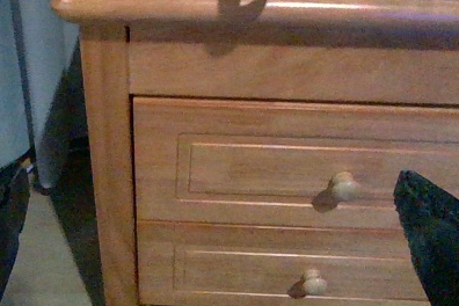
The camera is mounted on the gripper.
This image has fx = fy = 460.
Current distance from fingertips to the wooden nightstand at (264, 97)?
around 271 millimetres
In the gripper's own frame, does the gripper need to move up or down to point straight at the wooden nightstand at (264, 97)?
down
